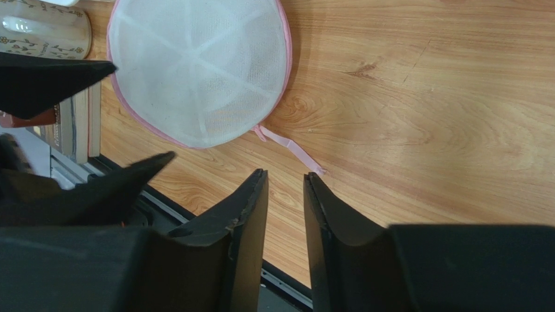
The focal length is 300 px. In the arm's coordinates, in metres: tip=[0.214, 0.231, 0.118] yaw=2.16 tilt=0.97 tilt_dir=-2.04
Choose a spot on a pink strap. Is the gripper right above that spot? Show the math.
Pink strap: pixel (263, 133)
Going straight down, the gripper lands at: (365, 155)
Offset right in the picture ≈ -0.105 m
Offset up in the picture ≈ 0.015 m
Picture right, in the arm's axes = (cos(yaw), sin(yaw)) = (cos(2.16), sin(2.16)) = (-0.556, 0.831)
Picture up, in the arm's axes = (-sin(yaw), cos(yaw)) = (-0.831, -0.556)
Move = offset right * picture right + offset up * picture up = -0.105 * (-0.556, 0.831) + 0.015 * (-0.831, -0.556) = (0.046, -0.096) m
New position = tip + move = (0.214, 0.231) + (0.046, -0.096) = (0.260, 0.135) m
Length of the move = sqrt(0.046^2 + (-0.096)^2) = 0.106 m
Lined up (within 0.02 m)? 0.106 >= 0.02, so no
